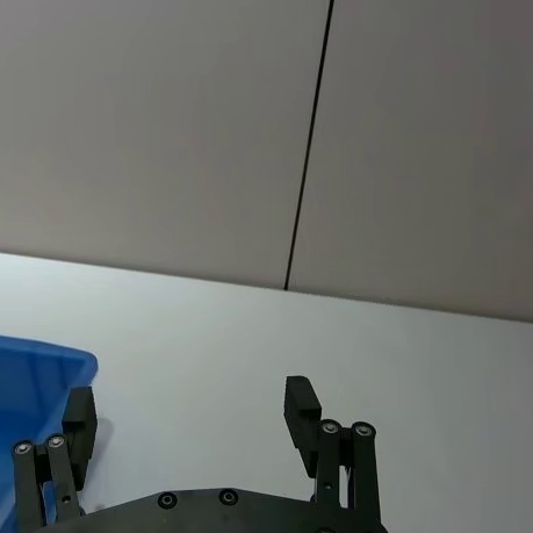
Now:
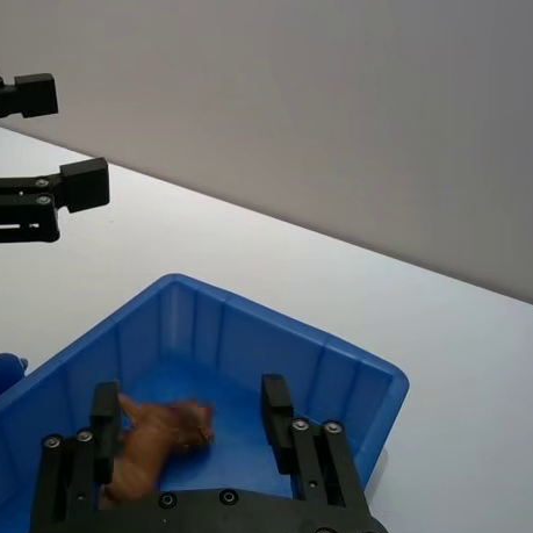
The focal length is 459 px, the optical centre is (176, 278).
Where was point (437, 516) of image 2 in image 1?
[150, 459]
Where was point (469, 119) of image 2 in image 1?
[145, 152]
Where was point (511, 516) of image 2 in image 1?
[202, 439]
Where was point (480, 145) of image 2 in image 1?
[158, 171]
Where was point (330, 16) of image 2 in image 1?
[20, 82]
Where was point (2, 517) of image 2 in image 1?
out of view
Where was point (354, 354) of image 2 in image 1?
[57, 352]
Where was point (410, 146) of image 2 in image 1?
[112, 178]
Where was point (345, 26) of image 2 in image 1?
[34, 88]
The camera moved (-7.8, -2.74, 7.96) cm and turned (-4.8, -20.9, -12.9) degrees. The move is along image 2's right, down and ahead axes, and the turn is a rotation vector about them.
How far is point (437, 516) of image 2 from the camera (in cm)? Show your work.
Same point in image 1: (150, 459)
Lens distortion: small
With the camera's turn undone = (150, 459) rotated by (4.8, 20.9, 12.9) degrees = (282, 429)
Parallax in x = 282 − 437 = -155 px
Pixels from centre = 282 − 176 = 106 px
Depth = (focal length × move right − pixels from centre × move ahead) / parallax = (459 × (-7.8) − 106 × 7.96) / (-155) = (-3580.2 − 843.76) / (-155) = -4423.96 / (-155) = 28.5 cm
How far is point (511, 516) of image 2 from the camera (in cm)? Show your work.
Same point in image 1: (202, 439)
Lens distortion: small
With the camera's turn undone = (202, 439) rotated by (4.8, 20.9, 12.9) degrees = (341, 429)
Parallax in x = 341 − 511 = -170 px
Pixels from centre = 341 − 176 = 165 px
Depth = (focal length × move right − pixels from centre × move ahead) / parallax = (459 × (-7.8) − 165 × 7.96) / (-170) = (-3580.2 − 1313.4) / (-170) = -4893.6 / (-170) = 28.8 cm
